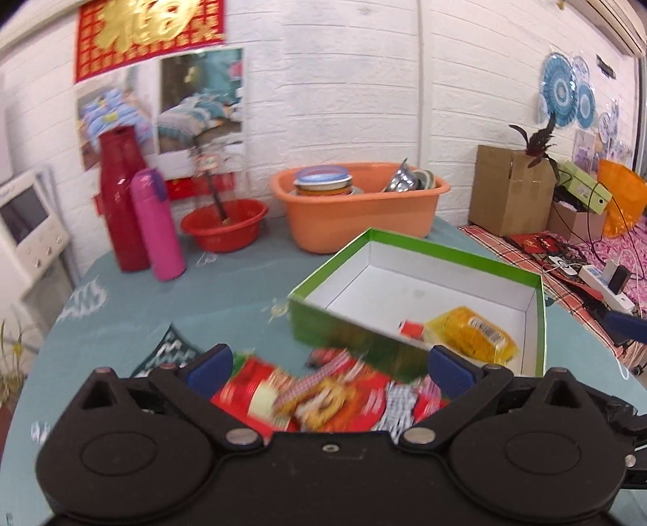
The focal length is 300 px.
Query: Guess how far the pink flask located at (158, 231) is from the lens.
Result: 439 mm
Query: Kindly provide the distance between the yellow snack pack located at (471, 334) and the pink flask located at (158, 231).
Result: 482 mm
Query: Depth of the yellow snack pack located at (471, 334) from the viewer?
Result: 290 mm
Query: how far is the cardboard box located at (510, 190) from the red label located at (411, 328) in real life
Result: 592 mm
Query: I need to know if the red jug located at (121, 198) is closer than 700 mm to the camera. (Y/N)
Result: Y
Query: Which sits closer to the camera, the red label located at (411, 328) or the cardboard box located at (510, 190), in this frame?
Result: the red label
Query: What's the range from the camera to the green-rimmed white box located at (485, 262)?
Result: 374 mm
